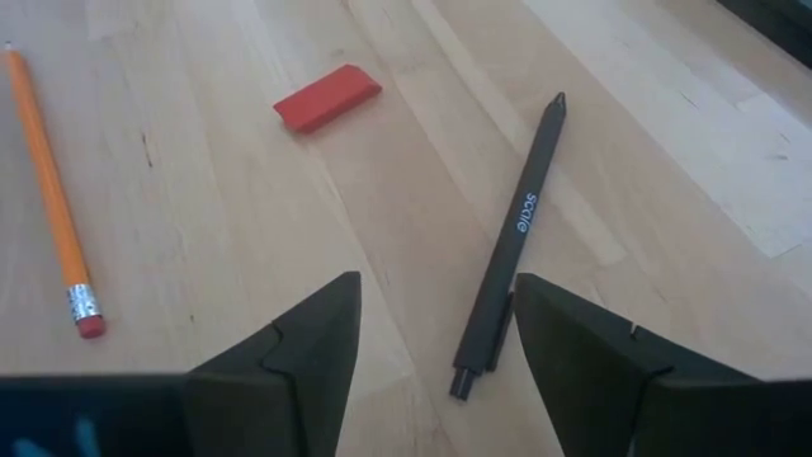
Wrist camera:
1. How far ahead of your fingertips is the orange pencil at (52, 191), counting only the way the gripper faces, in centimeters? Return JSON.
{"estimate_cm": 7.5}
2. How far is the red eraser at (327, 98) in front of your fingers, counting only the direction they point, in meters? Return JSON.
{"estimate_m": 0.110}
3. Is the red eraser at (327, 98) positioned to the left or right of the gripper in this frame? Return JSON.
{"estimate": "left"}
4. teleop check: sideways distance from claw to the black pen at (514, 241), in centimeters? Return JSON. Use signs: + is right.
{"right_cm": 3.1}
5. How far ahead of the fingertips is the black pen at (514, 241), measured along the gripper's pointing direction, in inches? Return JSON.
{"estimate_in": 2.0}
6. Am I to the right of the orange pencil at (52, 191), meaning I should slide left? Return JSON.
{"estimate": true}
